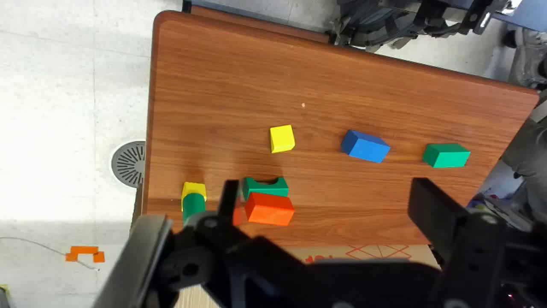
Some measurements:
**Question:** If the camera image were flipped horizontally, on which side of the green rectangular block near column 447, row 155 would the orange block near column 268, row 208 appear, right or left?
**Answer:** right

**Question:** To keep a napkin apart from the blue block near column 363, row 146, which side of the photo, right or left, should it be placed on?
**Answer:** left

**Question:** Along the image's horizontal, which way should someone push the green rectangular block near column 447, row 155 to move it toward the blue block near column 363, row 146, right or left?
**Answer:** left

